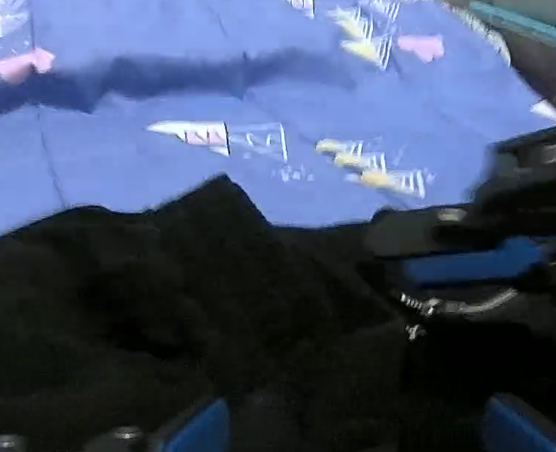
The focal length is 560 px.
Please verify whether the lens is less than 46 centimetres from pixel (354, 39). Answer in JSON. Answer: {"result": false}
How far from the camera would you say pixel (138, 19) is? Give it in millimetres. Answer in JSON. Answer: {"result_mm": 646}
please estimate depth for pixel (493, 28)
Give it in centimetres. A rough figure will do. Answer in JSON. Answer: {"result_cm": 93}
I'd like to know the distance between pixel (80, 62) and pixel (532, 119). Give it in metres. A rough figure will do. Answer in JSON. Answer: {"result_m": 0.61}
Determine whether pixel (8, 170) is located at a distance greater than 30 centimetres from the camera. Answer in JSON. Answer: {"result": true}
